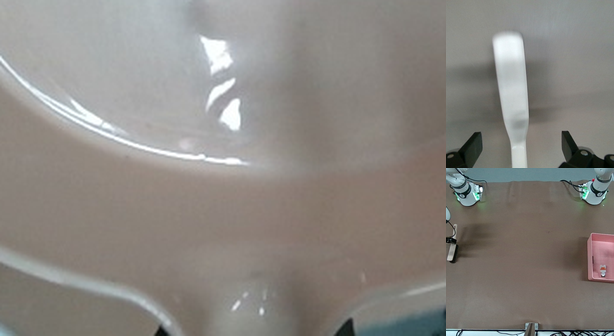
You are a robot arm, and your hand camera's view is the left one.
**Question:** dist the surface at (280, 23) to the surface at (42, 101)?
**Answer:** Around 79 mm

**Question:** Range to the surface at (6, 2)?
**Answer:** Around 213 mm

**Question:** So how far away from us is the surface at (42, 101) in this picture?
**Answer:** Around 215 mm

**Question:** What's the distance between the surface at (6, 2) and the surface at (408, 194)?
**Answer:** Around 137 mm

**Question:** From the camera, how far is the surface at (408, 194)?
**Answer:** Around 191 mm

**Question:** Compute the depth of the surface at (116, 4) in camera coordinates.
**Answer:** Around 215 mm

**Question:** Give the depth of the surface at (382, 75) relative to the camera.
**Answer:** Around 209 mm

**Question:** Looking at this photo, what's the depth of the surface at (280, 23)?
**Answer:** Around 213 mm

